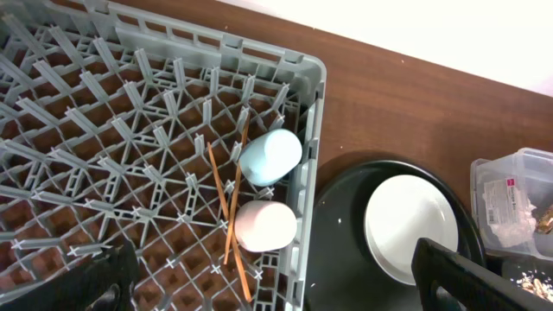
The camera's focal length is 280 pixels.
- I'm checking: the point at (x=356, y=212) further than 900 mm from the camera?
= No.
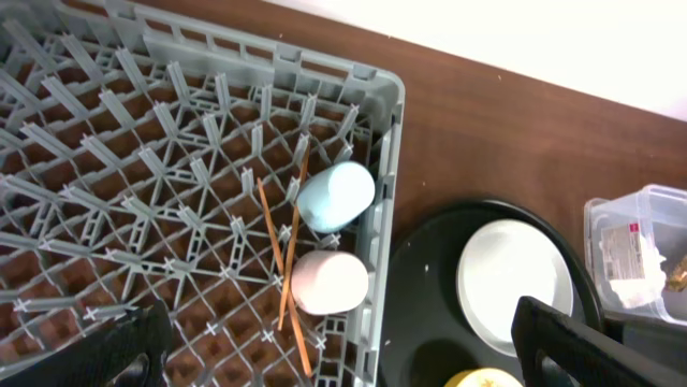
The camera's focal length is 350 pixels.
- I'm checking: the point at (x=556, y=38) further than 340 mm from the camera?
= Yes.
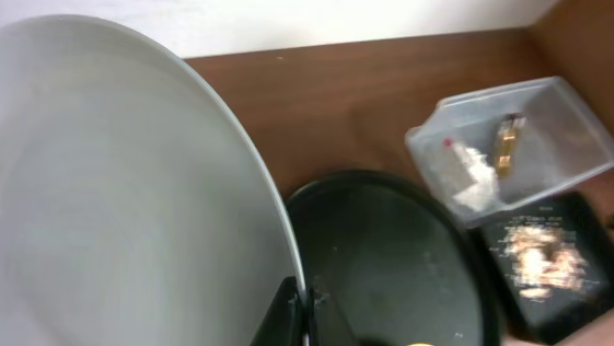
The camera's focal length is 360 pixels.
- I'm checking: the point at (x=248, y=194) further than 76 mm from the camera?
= Yes.
